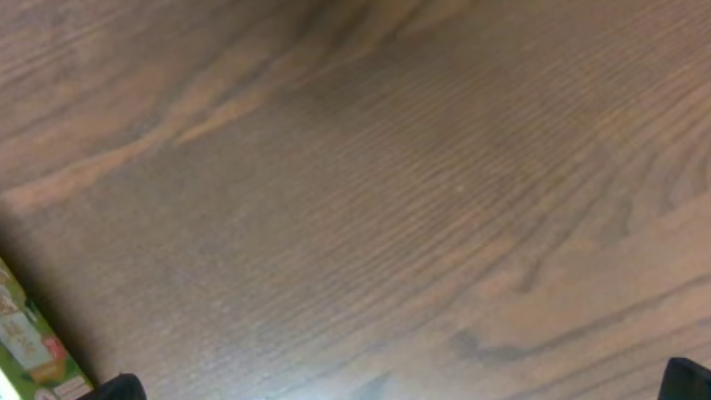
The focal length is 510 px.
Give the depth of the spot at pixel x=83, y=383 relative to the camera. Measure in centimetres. Approx. 28.9 cm.
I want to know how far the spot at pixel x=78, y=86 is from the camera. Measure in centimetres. Approx. 31.6 cm.
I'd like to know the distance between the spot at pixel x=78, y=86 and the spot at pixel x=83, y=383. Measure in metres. Approx. 0.173 m.
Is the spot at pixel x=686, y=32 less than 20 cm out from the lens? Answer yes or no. No.
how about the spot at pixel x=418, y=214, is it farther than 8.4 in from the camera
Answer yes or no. Yes.
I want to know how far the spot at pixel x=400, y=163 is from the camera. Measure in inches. Approx. 12.4 in.
